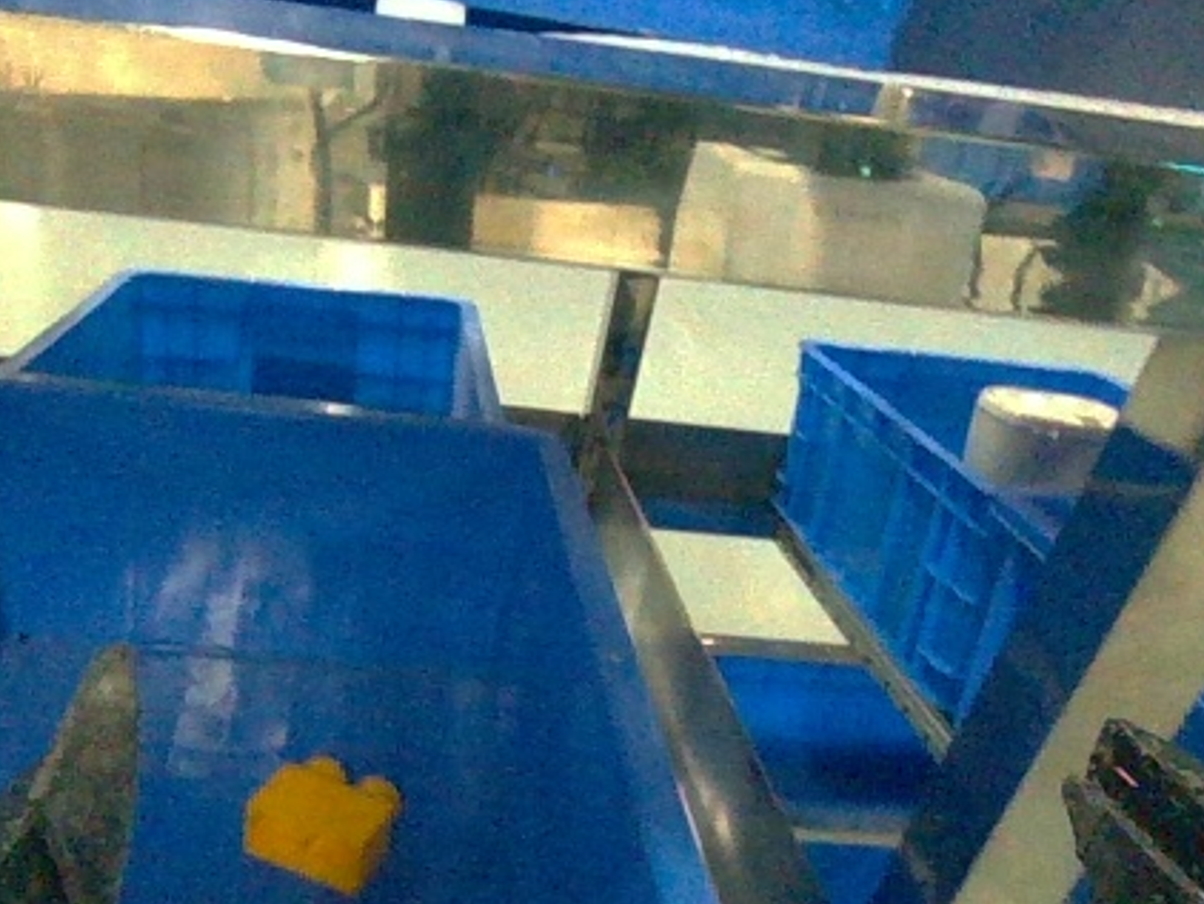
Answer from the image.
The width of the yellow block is 3 inches.
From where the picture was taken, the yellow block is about 22 inches away.
